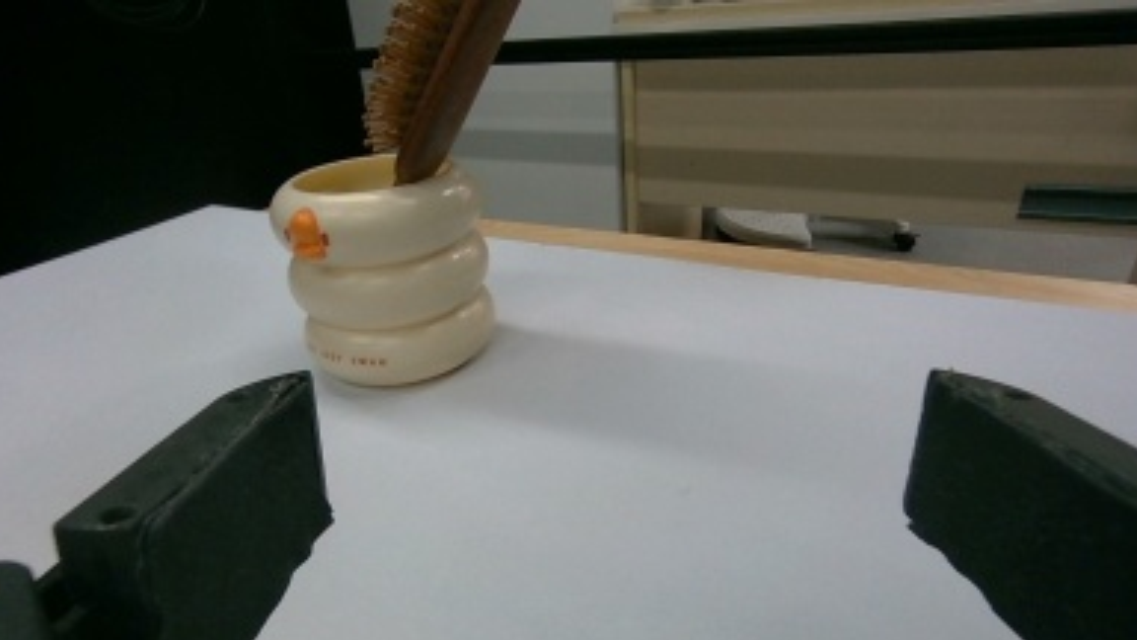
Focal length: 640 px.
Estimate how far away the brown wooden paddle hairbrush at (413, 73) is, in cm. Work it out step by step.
Physical size ≈ 4.4 cm
Edges: (379, 58), (472, 98)
Apparent size = sqrt((472 - 379)^2 + (98 - 58)^2) = 101 px
Distance = focal length * physical size / apparent size = 640 * 4.4 / 101 = 27.9 cm
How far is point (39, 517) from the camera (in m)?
0.26
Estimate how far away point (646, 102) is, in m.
1.43
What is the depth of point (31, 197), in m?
1.23
